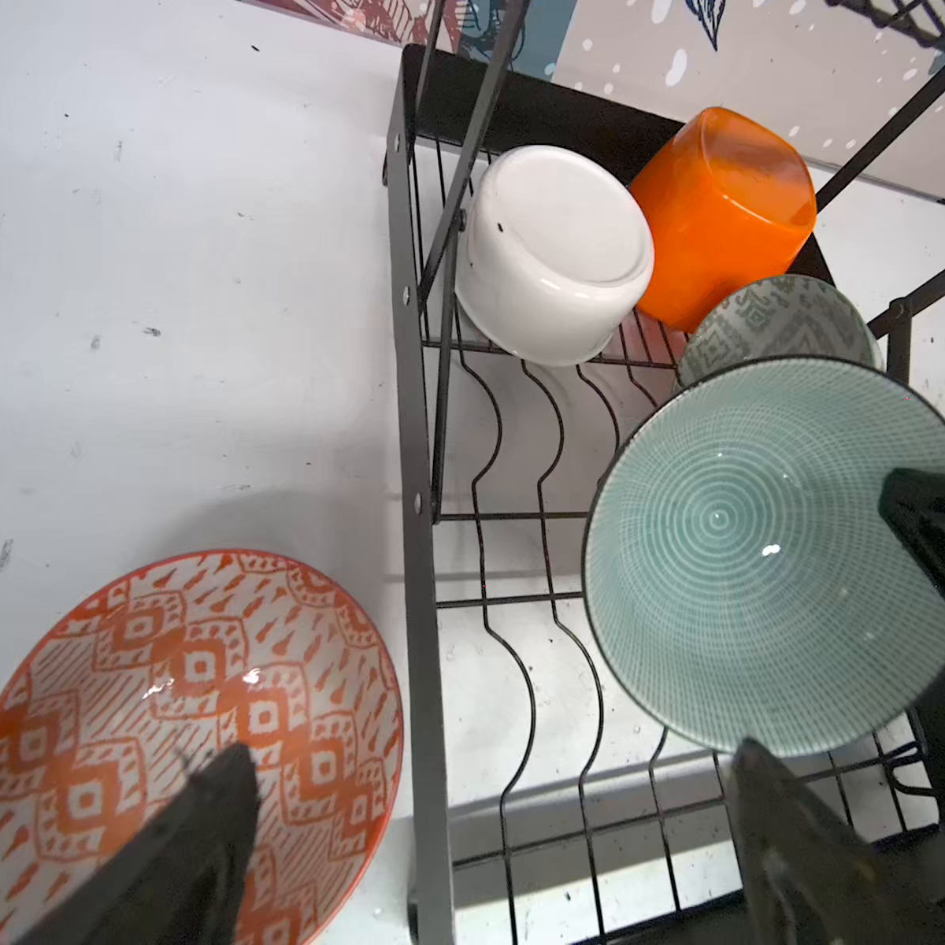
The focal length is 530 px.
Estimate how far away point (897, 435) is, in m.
0.16
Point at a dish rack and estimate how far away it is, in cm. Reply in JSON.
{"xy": [568, 779], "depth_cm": 24.5}
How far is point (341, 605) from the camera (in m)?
0.19
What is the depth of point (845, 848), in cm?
6.8
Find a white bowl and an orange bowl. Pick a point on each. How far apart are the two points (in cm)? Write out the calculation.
White bowl: at (558, 253), depth ≈ 26.3 cm
Orange bowl: at (222, 647), depth ≈ 21.0 cm
Difference across the image ≈ 21.6 cm
Depth difference = 26.3 - 21.0 = 5.3 cm
Total distance = sqrt(difference across the image^2 + depth difference^2) = sqrt(21.6^2 + 5.3^2) = 22.2 cm
